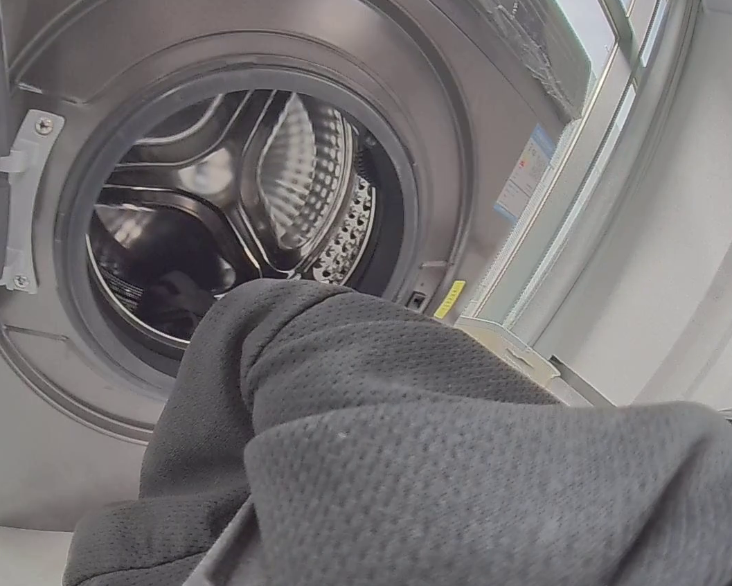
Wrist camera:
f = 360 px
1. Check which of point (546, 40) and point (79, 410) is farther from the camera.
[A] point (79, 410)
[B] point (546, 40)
B
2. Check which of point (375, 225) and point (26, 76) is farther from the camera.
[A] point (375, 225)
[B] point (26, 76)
A
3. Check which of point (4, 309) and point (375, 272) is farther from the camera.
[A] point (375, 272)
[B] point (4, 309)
A
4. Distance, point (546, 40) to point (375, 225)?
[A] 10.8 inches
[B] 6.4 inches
A
